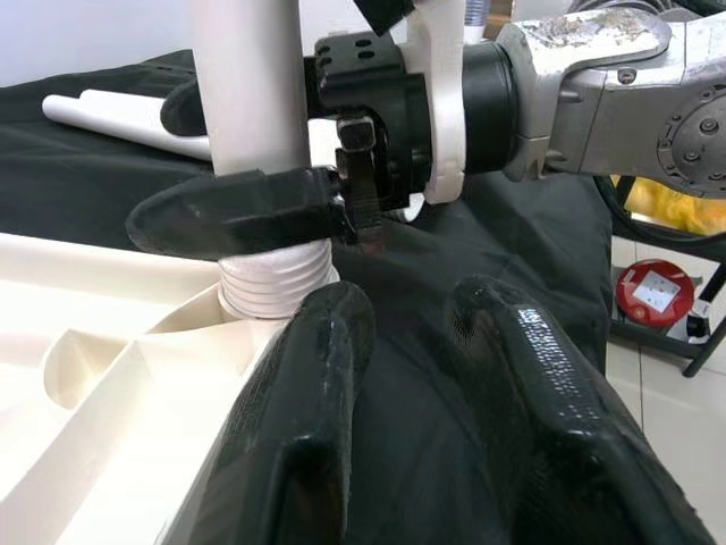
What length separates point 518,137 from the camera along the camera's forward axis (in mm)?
161

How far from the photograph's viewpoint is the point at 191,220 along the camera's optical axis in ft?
0.46

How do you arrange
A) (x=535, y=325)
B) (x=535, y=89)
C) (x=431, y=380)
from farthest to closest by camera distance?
(x=431, y=380) → (x=535, y=89) → (x=535, y=325)

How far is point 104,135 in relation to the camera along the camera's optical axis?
15.38 inches

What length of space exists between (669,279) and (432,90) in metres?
1.01

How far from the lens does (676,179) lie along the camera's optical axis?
0.17 meters

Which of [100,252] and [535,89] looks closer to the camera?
[535,89]

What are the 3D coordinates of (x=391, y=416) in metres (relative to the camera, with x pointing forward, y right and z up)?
(0.194, 0.010, -0.060)

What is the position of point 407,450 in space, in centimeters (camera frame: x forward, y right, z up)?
(18.3, 1.6, -7.0)

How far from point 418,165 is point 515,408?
104 millimetres

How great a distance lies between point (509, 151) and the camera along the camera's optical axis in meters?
0.17

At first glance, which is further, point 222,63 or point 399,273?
point 399,273

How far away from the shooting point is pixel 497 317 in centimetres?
7.4

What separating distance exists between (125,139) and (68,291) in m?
0.21

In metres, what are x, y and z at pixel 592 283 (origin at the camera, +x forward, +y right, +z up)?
(0.283, 0.138, -0.006)

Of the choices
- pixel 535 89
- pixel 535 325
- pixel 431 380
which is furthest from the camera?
pixel 431 380

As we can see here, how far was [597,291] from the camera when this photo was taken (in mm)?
280

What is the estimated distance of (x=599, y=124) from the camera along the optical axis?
0.508 ft

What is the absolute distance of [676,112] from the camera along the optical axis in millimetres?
151

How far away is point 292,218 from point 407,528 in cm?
11.2

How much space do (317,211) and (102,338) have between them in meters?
0.11

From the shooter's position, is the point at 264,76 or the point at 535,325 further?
the point at 264,76

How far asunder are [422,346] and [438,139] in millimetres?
109
